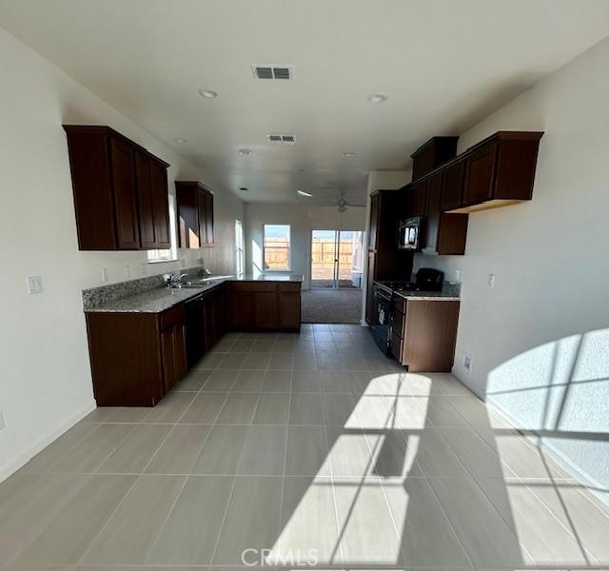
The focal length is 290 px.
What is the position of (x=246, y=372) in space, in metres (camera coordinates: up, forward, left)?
(-1.02, 3.41, 0.67)

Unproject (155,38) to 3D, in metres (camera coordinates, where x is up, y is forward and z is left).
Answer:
(1.56, 1.84, 0.94)

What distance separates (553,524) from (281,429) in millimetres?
1723

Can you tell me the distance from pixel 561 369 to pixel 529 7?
7.16ft

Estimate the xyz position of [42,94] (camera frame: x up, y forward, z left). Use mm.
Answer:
(1350, 2064, 1856)

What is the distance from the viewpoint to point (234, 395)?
290 centimetres

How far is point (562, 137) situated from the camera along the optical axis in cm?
204

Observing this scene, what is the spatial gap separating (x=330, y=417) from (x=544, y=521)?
56.8 inches

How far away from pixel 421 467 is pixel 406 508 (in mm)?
376

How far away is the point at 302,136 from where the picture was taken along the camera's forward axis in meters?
3.50

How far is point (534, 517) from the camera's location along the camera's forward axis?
161cm

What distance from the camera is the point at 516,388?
2.42 m

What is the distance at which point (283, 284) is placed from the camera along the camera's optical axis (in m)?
4.81

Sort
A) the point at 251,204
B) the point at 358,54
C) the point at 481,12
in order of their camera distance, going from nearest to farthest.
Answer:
the point at 481,12
the point at 358,54
the point at 251,204

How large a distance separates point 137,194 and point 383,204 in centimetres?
342

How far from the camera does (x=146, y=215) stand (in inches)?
115

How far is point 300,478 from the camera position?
186 centimetres

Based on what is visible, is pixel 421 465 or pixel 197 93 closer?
pixel 421 465

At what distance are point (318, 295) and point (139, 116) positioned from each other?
6.30 m

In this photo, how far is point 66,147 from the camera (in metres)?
2.27

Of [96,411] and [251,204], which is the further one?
[251,204]

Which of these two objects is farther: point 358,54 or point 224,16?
point 358,54

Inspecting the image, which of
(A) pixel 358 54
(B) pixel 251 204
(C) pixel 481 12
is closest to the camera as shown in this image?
(C) pixel 481 12
